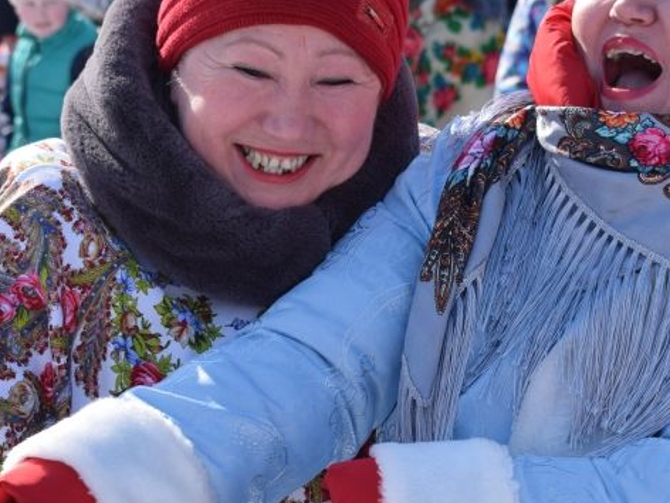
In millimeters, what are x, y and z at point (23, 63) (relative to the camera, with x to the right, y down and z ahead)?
(-1273, -768, 6807)

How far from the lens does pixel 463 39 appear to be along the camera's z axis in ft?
20.8

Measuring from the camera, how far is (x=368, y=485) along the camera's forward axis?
5.05 feet

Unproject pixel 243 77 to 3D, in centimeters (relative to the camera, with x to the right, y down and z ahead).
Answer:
(-10, -19, 183)

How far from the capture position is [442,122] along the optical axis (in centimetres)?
637

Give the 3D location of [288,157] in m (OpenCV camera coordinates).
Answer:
(-0.05, -0.11, 1.86)

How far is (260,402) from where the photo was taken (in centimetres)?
165

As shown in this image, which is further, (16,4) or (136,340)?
(16,4)

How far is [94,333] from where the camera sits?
1.83 metres

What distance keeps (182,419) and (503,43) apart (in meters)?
5.41

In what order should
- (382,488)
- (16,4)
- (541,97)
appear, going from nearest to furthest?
(382,488)
(541,97)
(16,4)

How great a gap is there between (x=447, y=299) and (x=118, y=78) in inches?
17.6

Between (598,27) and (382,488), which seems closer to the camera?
(382,488)

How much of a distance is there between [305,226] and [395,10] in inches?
11.5

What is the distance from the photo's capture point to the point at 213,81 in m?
1.83

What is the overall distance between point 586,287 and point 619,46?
0.28 m

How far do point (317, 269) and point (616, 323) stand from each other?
0.34m

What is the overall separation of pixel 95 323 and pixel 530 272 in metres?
0.48

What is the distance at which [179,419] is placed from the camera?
160 centimetres

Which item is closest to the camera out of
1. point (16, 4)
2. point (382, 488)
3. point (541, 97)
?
point (382, 488)

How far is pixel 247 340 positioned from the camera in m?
1.71

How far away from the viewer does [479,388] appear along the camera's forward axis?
1701 millimetres
